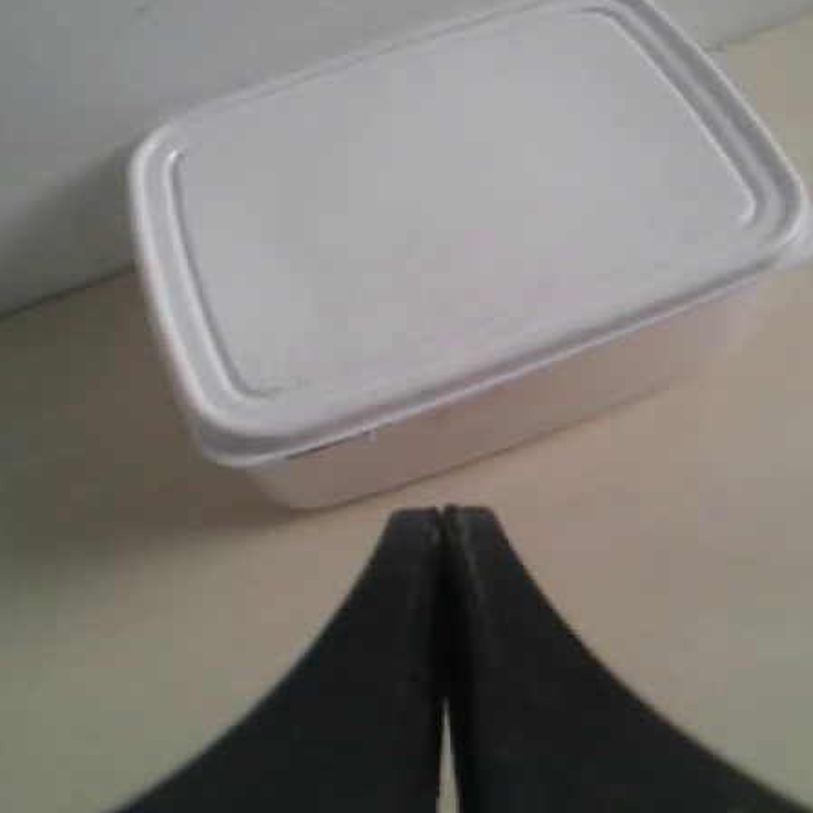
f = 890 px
Give your best guess for how wide the container is. [cm]
18 cm.

